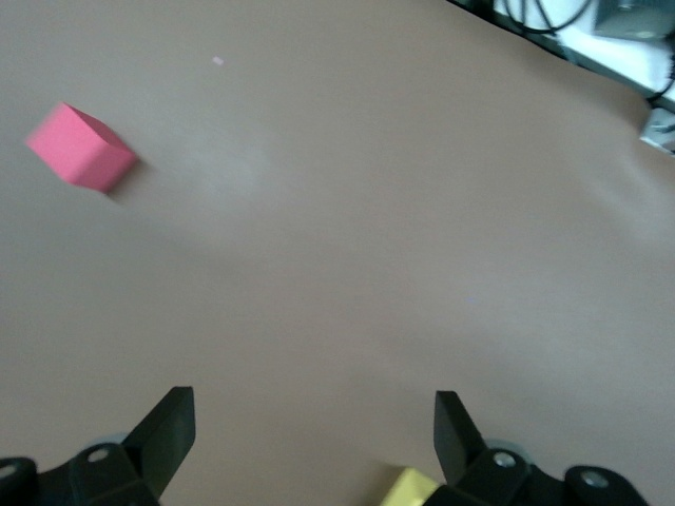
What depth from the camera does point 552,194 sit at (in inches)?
18.61

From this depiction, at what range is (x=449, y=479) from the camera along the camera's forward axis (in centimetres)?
12.9

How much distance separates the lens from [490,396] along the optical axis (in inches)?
18.84

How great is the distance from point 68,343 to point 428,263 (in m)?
0.440

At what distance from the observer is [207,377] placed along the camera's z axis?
19.03 inches

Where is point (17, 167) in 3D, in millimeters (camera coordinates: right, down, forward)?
(-385, -108, 482)

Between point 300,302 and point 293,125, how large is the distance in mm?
206

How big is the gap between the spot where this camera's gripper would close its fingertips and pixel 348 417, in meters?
0.343

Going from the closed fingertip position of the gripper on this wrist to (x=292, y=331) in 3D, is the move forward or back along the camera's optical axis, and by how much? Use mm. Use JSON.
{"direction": "forward", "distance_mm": 316}

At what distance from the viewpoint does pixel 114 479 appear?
0.307ft

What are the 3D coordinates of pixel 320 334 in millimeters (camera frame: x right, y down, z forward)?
(-24, 91, 480)

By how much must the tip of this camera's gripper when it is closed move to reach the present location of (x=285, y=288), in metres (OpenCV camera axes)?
(-0.055, -0.026, 0.315)

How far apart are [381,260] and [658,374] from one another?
35.2 centimetres

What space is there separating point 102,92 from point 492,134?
1.507 feet

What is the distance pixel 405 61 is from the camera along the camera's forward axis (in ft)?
1.550

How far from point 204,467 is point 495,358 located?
1.212 ft

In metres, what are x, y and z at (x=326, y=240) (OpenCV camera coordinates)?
(-0.017, -0.019, 0.478)

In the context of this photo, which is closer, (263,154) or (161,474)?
(161,474)

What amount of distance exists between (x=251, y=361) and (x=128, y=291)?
168mm

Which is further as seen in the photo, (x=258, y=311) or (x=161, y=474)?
(x=258, y=311)

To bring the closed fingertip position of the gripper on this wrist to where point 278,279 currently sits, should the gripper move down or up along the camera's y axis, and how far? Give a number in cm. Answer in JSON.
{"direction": "up", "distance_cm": 3.6}

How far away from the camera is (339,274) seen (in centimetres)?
47.8

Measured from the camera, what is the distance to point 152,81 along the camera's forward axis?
47.7 centimetres

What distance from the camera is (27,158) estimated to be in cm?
48.1

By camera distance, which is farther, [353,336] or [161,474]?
[353,336]
